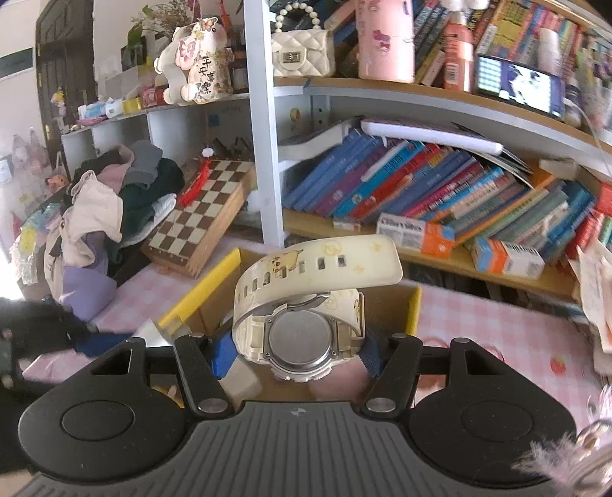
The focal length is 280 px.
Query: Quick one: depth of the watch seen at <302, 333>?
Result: 0.125 meters
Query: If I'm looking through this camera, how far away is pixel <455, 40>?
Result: 0.280 meters
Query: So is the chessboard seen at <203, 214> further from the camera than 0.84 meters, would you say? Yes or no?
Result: no
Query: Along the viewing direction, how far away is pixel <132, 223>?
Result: 0.527 meters
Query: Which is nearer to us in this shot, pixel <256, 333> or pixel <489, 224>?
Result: pixel <256, 333>
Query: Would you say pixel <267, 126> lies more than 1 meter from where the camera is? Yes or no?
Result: no
